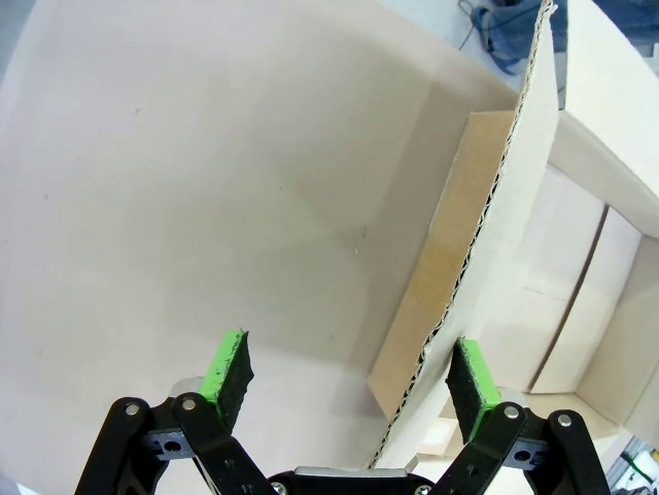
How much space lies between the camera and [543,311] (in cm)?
35.8

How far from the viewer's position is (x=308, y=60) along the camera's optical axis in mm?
242

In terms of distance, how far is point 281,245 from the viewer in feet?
0.900

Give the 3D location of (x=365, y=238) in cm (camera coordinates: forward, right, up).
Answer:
(28.9, 2.7, 1.1)

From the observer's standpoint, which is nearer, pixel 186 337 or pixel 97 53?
pixel 97 53

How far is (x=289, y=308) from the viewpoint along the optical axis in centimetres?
28.9

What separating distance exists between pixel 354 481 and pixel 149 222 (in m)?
0.229

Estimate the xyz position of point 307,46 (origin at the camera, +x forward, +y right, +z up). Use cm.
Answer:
(23.9, -1.6, 14.7)

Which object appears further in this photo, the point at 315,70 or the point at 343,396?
the point at 343,396

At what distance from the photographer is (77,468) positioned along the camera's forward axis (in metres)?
0.276

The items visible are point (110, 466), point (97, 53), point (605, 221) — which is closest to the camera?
point (110, 466)

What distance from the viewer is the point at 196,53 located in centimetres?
22.2

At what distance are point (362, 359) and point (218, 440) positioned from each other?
246mm

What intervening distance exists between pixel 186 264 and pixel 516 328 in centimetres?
32.3

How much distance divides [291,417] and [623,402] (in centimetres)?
41.2

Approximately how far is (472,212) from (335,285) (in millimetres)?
118

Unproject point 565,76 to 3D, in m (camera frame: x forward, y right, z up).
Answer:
(0.179, 0.145, 0.108)

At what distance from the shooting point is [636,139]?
207 millimetres

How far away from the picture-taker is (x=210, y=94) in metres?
0.233

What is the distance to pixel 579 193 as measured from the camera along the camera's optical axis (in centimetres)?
33.0

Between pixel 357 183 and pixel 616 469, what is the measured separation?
1.682 meters

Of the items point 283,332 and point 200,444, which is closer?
point 200,444

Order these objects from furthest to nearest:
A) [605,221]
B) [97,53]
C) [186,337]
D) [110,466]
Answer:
1. [605,221]
2. [186,337]
3. [97,53]
4. [110,466]
